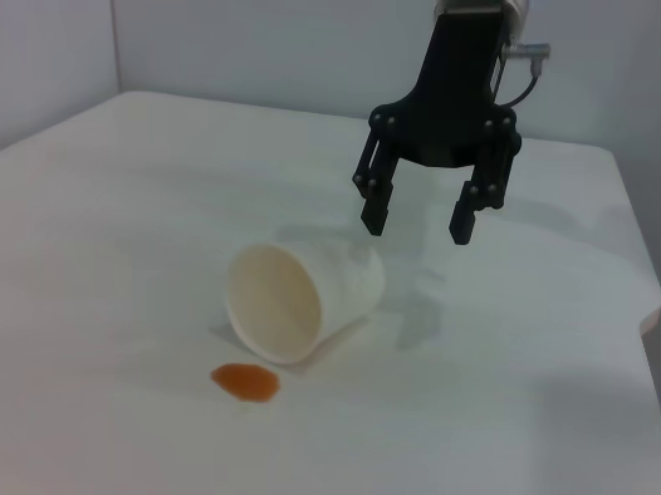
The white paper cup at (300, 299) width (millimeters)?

67 mm wide.

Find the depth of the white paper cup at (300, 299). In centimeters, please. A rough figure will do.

That's 46 cm.

